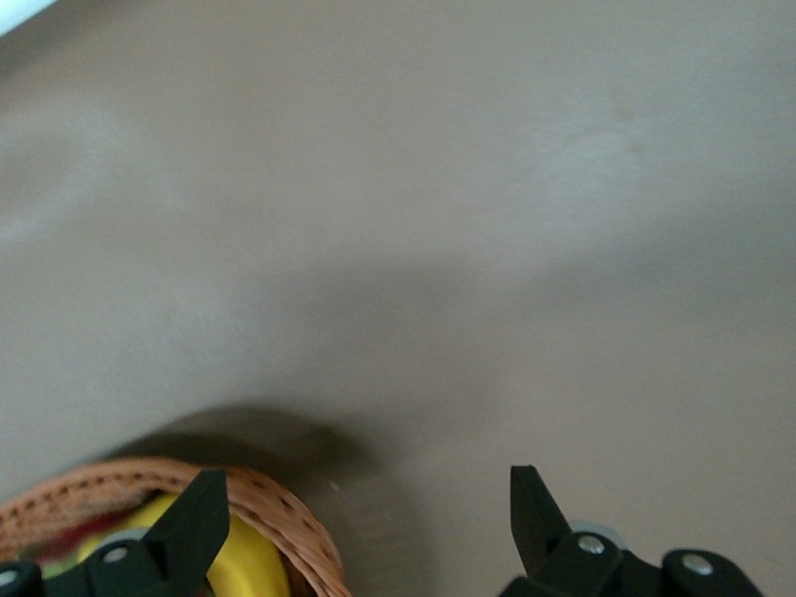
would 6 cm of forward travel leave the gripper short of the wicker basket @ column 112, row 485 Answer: Yep
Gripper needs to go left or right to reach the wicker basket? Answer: The lateral correction needed for the wicker basket is to the left.
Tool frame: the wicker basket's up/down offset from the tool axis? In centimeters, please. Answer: Looking through the wrist camera, the vertical separation between the gripper's forward line and the wicker basket is 6.0 cm down.
